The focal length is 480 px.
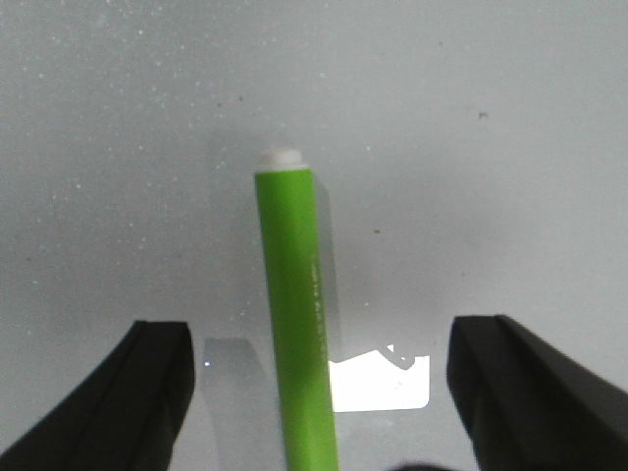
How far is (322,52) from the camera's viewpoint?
5.36 inches

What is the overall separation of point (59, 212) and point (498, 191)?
127 millimetres

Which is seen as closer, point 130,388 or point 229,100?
point 130,388

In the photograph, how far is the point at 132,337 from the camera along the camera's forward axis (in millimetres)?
100

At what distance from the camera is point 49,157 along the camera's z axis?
136 millimetres

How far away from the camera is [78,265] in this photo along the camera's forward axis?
139 mm

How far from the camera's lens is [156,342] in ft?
0.32

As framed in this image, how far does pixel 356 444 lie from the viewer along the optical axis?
5.91 inches

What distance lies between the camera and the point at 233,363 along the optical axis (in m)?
0.14

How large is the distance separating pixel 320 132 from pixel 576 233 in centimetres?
8.2

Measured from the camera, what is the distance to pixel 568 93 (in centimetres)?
14.1

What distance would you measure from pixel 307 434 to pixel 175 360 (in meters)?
0.06

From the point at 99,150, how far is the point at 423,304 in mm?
104

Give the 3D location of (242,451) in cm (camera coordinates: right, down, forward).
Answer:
(-2.1, 6.9, 14.9)

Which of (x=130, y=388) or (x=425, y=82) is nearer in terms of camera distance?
(x=130, y=388)

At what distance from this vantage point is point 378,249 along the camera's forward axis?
143 mm

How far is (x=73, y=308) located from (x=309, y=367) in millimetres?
70

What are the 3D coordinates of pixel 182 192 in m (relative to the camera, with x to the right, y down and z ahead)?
(-0.037, -0.009, 0.139)

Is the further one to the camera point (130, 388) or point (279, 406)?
point (279, 406)

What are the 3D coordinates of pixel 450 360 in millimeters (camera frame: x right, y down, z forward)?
(32, 31, 110)
